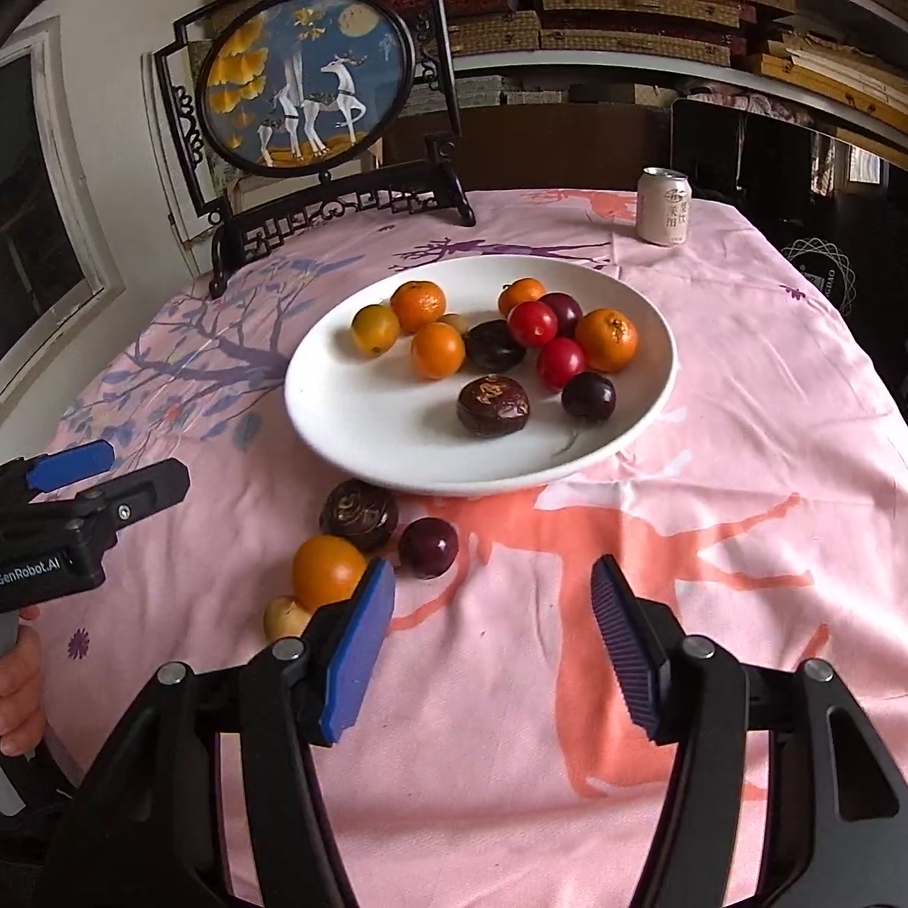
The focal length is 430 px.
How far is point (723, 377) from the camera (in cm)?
26.8
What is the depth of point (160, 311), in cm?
47.7
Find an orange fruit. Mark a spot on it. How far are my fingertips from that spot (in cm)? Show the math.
Where the fingertips would meet: pixel (498, 574), depth ~ 12.9 cm
Orange fruit: pixel (604, 332), depth ~ 24.9 cm
Forward = object depth - fingertip depth = 24.9 - 12.9 = 12.0 cm
Right of the fingertips ~ 6.5 cm
Down from the fingertips ~ -11.2 cm
Straight-line distance = sqrt(forward**2 + right**2 + down**2) = sqrt(12.0**2 + 6.5**2 + (-11.2)**2) = 17.7 cm
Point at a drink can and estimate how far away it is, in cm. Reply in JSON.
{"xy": [662, 191], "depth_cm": 39.1}
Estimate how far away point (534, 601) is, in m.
0.184
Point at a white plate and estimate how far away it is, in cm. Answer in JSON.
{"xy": [390, 427], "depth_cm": 25.7}
